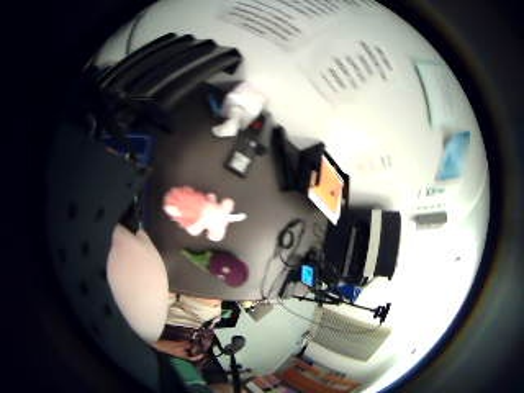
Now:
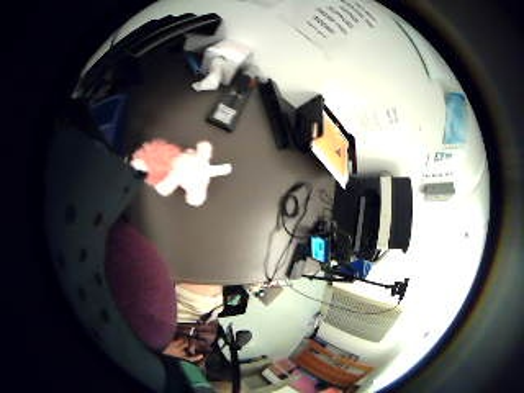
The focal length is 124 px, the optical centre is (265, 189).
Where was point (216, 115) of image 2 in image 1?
[233, 162]
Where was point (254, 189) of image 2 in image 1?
[258, 225]
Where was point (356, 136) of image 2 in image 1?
[351, 175]
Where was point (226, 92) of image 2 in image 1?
[242, 139]
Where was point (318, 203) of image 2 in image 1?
[311, 237]
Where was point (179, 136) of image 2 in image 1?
[199, 178]
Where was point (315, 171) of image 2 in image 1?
[311, 210]
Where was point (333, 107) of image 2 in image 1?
[332, 152]
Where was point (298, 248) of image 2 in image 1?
[291, 273]
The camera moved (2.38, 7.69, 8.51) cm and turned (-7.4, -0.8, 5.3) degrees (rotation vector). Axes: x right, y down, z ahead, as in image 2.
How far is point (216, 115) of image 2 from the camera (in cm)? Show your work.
In image 1: (233, 162)
Lens distortion: too large to triangulate
Depth by eye: about 28.9 cm
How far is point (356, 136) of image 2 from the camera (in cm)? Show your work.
In image 1: (351, 175)
Lens distortion: too large to triangulate
Depth by eye: about 55.0 cm
